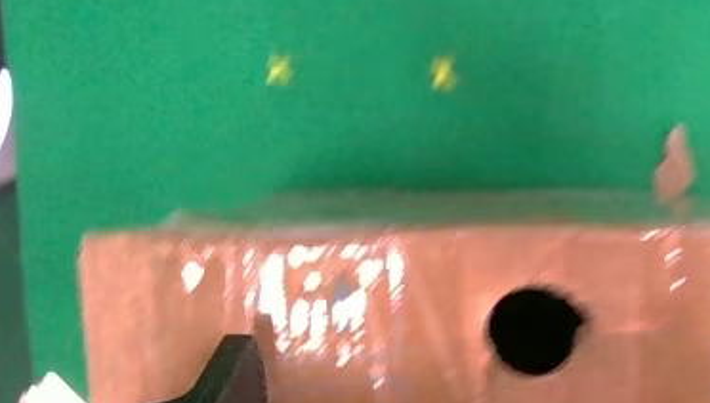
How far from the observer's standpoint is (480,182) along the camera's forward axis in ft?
1.361

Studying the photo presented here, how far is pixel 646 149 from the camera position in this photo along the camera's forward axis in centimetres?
40.3

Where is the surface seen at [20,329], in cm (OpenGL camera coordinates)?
(-17.7, -7.0, -46.8)

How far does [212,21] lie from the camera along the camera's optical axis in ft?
1.403

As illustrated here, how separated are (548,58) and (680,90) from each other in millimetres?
67

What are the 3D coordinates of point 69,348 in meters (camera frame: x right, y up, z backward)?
(-0.144, -0.076, -0.444)

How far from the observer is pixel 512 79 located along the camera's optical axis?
1.347 feet

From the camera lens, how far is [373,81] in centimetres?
41.9

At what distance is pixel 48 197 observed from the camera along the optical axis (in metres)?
0.441

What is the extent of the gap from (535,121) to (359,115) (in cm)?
8.6

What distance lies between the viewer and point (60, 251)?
44.2 centimetres

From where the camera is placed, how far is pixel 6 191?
462mm

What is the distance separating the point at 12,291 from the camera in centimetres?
46.9

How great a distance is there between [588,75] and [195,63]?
0.191 meters

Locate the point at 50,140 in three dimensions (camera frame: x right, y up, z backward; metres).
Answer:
(-0.147, 0.028, -0.440)
